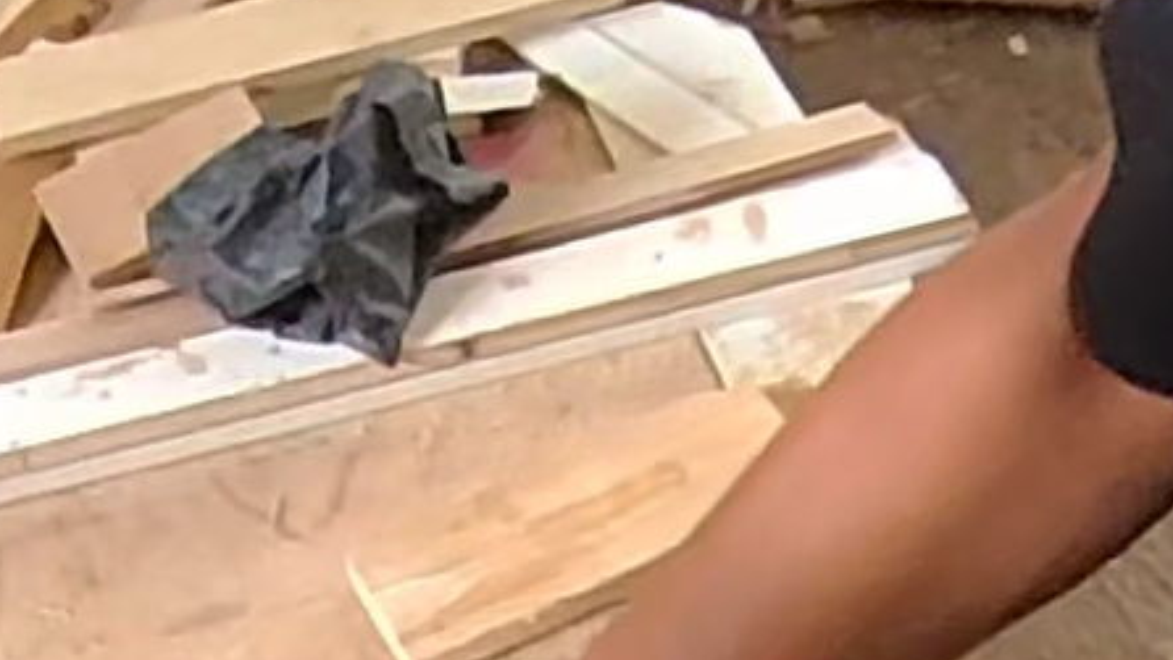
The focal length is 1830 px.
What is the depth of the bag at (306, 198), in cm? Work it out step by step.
Edge pixels: (416, 67), (241, 329)
Actual span ≈ 17.1 cm
Span in pixels = √((416 − 241)² + (329 − 67)²) = 315 px
Distance from the camera = focal length × actual span ÷ span in pixels = 1830 × 17.1 ÷ 315 = 99.3 cm
